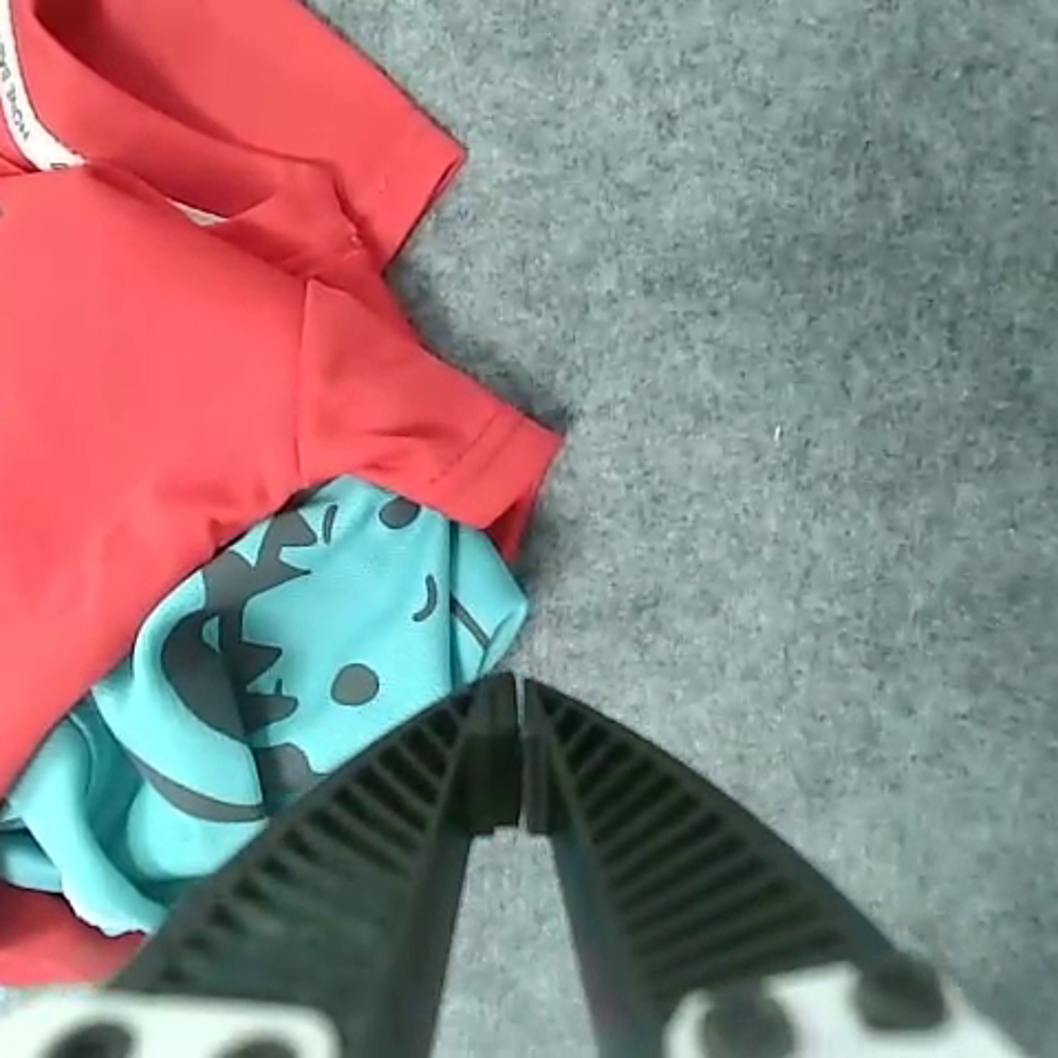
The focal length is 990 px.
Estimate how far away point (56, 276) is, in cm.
21.1
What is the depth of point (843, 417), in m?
0.245
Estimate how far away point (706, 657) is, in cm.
25.5
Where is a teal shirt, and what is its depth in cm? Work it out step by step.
Pixel: (298, 686)
Endpoints: (7, 881), (464, 527)
Apparent size = sqrt((464 - 7)**2 + (881 - 527)**2) = 578 px
True size ~ 12.4 cm
Distance = focal length * true size / apparent size = 990 * 12.4 / 578 = 21.2 cm
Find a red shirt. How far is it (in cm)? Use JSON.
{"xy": [122, 422], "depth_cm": 21.2}
